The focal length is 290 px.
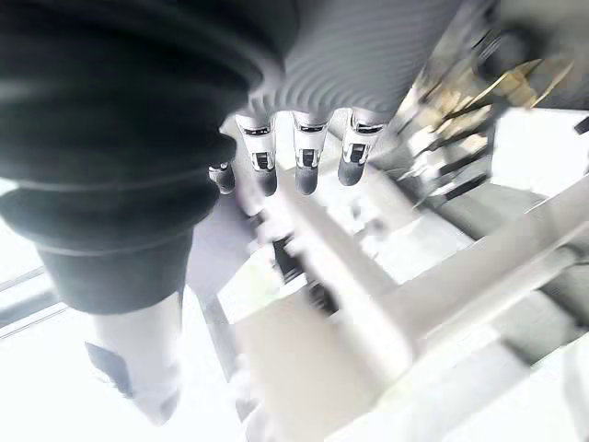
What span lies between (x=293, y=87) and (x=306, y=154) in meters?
0.09

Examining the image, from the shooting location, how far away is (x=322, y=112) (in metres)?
0.10

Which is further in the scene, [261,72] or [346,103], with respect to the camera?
[346,103]

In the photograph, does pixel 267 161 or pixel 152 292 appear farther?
pixel 267 161

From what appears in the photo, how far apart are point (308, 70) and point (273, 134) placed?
7.5cm

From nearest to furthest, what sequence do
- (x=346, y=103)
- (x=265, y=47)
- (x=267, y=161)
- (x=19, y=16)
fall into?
(x=19, y=16), (x=265, y=47), (x=346, y=103), (x=267, y=161)

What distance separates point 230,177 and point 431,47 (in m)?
0.12

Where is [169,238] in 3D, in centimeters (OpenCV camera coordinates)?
(-2.5, 0.1, 6.6)

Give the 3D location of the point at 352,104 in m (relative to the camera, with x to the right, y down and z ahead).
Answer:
(0.024, -0.045, 0.098)

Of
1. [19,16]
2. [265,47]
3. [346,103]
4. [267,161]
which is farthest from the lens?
[267,161]

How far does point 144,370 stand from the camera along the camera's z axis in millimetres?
91

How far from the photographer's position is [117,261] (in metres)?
0.06

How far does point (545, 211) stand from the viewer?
416 millimetres

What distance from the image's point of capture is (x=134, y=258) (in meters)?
0.07

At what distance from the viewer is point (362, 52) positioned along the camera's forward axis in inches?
2.96

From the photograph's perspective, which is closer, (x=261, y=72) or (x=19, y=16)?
(x=19, y=16)

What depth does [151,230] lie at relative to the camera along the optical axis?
0.201 ft

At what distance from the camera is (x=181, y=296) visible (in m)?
0.09

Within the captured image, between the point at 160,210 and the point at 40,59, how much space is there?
0.098ft

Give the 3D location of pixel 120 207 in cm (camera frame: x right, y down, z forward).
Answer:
(-3.1, -0.6, 5.6)

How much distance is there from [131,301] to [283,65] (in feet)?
0.23

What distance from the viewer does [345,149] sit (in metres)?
0.16

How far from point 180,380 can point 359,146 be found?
13.6 cm
